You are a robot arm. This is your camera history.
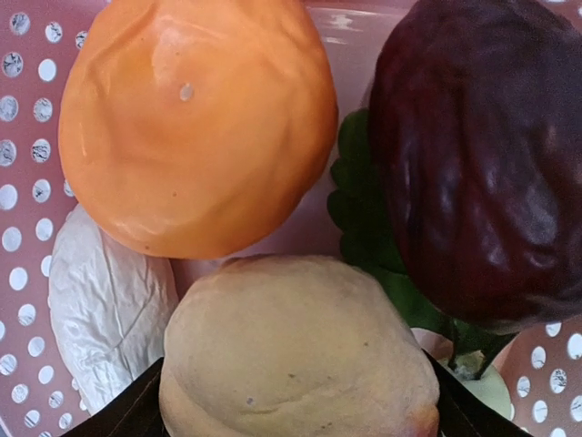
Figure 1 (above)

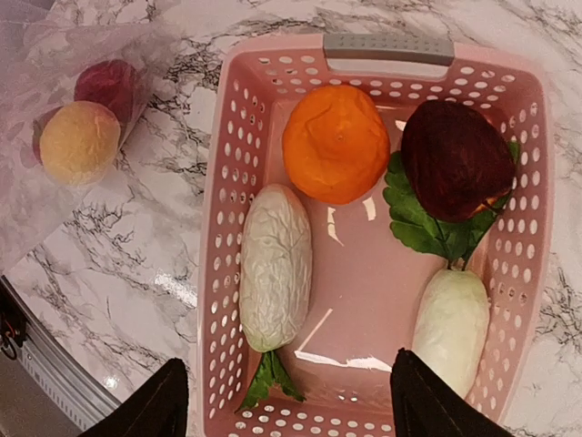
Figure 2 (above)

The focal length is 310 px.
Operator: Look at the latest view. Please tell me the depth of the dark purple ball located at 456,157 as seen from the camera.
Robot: 16.2 centimeters
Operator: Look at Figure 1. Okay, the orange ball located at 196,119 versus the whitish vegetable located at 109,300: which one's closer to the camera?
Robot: The orange ball
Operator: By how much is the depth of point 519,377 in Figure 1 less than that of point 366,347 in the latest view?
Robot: 14.7 centimeters
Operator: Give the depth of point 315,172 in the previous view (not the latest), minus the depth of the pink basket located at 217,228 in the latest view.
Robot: -12.8 centimeters
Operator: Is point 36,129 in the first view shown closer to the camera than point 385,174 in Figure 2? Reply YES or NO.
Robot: YES
